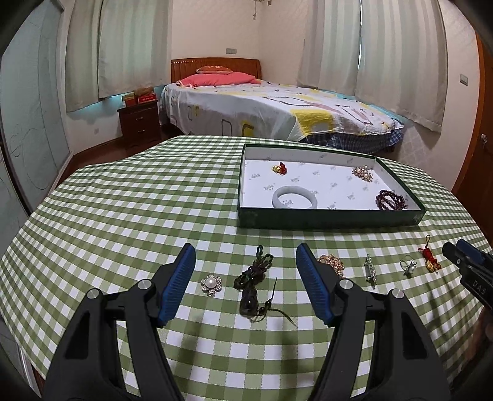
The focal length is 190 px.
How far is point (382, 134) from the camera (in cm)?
100.4
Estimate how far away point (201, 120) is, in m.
1.112
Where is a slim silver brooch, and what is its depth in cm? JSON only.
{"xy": [370, 271], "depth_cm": 17.7}
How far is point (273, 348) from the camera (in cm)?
12.4
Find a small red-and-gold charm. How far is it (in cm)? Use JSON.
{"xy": [279, 168], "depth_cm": 36.1}
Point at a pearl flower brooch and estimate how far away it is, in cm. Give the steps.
Pixel: (211, 285)
Endpoints: (205, 277), (218, 292)
Apparent span = sqrt((218 - 205)^2 + (292 - 277)^2) = 20 px
Actual span ≈ 1.9 cm
Distance from the camera = focal length * actual span / apparent span = 190 * 1.9 / 20 = 18.1 cm
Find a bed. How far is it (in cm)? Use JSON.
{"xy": [277, 108], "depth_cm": 59.1}
